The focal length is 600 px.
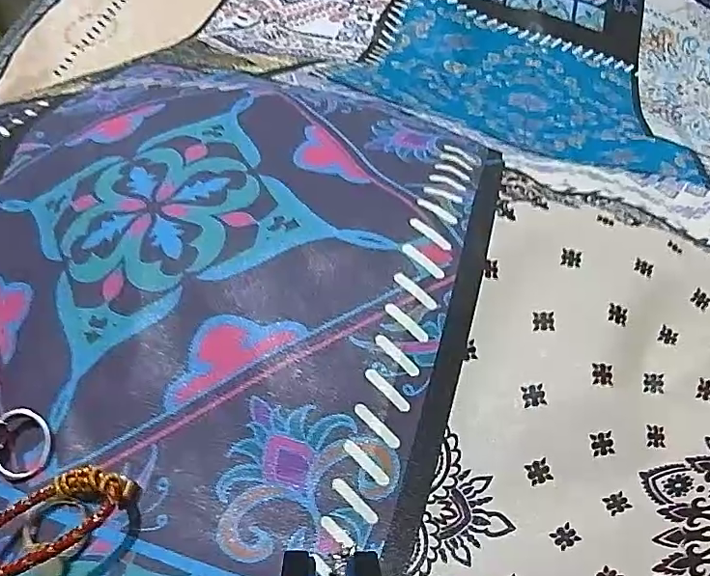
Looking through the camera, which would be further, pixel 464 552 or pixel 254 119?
pixel 254 119

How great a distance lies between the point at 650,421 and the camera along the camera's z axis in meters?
0.145

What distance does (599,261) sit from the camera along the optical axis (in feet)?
0.562

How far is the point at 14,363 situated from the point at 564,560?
0.565 feet

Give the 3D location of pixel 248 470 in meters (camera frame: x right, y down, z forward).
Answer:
(-0.027, 0.046, 0.147)

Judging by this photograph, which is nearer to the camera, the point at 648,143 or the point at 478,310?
the point at 478,310

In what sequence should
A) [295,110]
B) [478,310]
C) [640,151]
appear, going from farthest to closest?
[640,151]
[295,110]
[478,310]

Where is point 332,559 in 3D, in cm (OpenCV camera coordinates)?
(-0.5, 6.5, 13.3)

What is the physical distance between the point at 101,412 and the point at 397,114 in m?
0.178

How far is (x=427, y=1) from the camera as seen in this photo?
1.646 ft

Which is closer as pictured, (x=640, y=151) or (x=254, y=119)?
(x=254, y=119)

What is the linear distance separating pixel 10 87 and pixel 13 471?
0.445 metres

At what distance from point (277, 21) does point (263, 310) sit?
410 millimetres

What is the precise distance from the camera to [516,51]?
491 mm

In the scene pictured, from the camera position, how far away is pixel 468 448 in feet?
0.484

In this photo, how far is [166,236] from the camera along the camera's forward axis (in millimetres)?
185

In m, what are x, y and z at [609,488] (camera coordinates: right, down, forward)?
(0.065, 0.048, 0.136)

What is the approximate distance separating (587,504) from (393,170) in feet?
0.419

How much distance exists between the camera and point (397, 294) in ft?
0.555

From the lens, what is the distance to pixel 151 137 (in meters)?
0.222

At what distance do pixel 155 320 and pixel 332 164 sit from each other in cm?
8.3

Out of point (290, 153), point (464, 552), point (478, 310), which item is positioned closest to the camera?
point (464, 552)

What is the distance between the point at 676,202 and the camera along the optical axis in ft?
0.847
